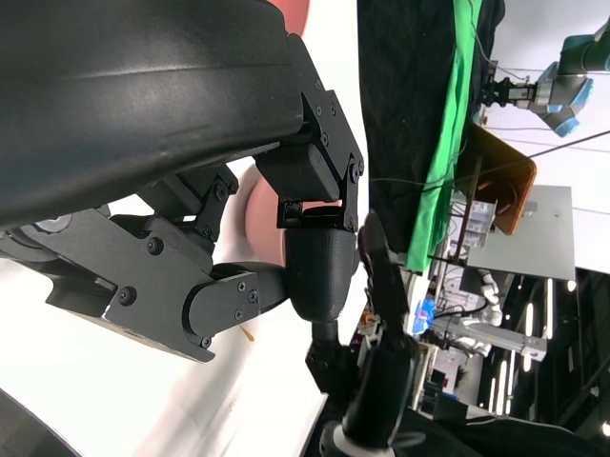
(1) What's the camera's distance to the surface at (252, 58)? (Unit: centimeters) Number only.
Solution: 7.7
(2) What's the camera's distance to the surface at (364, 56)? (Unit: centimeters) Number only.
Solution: 89.1
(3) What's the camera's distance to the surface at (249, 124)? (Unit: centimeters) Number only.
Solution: 7.7
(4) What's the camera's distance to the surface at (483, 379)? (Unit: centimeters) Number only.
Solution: 439.4
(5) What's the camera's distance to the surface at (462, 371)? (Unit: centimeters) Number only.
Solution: 449.5
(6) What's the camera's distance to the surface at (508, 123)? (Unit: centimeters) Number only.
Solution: 192.9
